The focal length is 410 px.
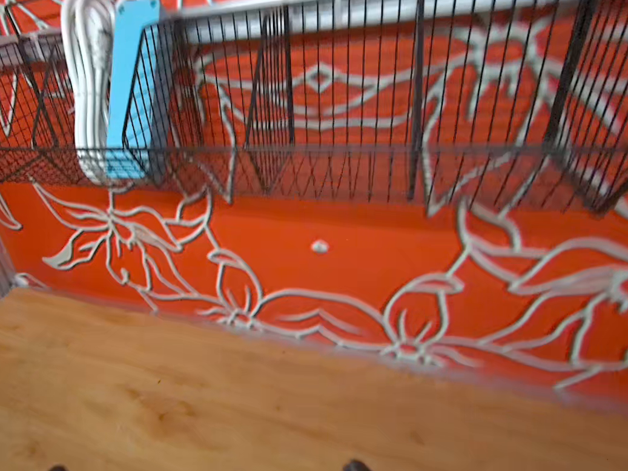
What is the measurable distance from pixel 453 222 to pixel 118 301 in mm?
536

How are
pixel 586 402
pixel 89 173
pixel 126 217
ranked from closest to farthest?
pixel 89 173 → pixel 586 402 → pixel 126 217

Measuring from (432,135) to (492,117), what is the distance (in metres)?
0.049

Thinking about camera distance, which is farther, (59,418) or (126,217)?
(126,217)

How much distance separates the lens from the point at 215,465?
1.394 feet

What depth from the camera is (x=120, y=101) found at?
0.358m

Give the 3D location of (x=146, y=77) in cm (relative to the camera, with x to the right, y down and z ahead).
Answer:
(-15.3, -13.6, 35.2)

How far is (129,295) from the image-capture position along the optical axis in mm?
657

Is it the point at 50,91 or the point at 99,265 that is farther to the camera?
the point at 99,265

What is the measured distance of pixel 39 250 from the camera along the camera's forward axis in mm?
657

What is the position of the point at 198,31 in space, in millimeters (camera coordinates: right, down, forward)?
(-116, -191, 397)

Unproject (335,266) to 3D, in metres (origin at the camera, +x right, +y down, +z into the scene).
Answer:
(0.022, 0.037, 0.547)

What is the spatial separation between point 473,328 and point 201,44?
0.443 metres

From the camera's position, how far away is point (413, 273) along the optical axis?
20.90 inches

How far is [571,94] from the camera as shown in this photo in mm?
397

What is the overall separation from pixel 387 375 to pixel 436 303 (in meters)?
0.101

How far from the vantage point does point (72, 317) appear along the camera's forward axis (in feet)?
1.999

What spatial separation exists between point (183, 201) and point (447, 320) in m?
0.366

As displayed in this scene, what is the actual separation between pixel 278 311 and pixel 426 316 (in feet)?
0.633

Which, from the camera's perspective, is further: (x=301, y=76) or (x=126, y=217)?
(x=126, y=217)

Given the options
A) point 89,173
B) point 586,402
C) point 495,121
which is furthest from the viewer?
point 586,402

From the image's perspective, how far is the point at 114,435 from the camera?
443 mm

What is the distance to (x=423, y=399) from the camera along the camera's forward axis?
20.34 inches
